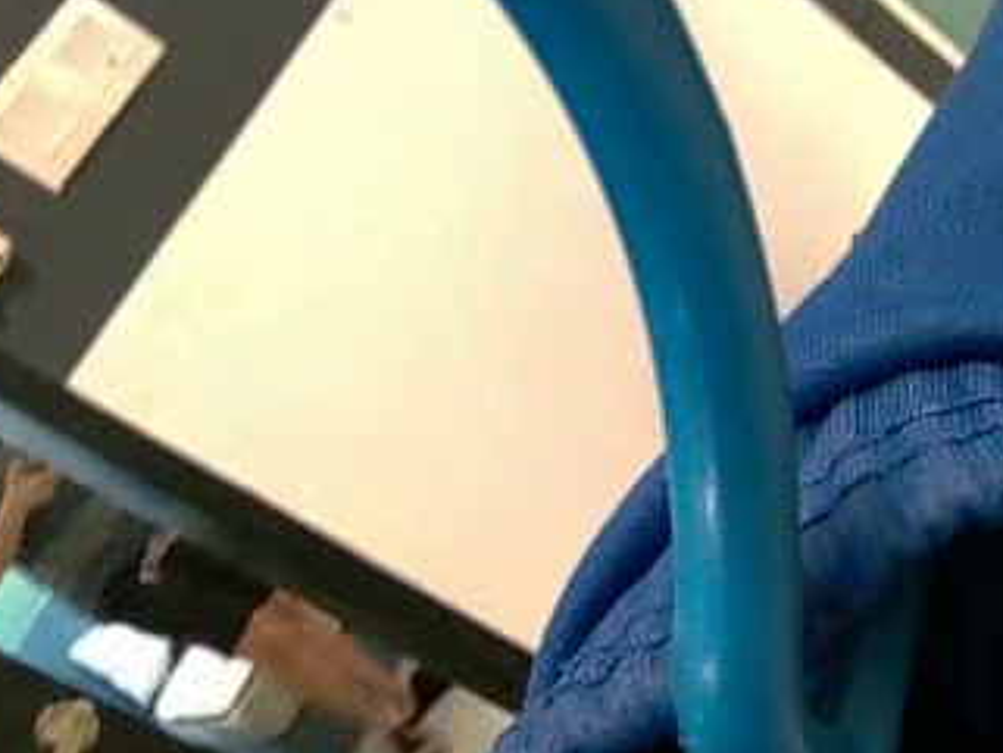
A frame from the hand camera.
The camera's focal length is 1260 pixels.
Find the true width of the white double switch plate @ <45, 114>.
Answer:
3.1 inches
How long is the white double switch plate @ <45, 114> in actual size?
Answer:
6.0 inches
